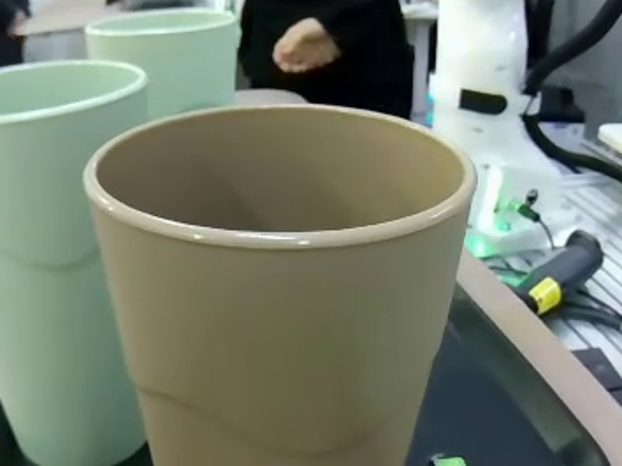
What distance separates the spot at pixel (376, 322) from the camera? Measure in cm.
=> Roughly 11.6 centimetres from the viewpoint.
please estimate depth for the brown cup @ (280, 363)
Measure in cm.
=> Approximately 11.5 centimetres.
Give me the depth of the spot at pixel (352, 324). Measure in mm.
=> Its depth is about 114 millimetres.
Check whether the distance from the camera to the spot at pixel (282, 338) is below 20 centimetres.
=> yep
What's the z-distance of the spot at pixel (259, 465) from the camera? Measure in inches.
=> Depth: 5.1 inches.
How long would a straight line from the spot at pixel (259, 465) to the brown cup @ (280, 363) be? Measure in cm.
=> I'd say 3.0 centimetres.
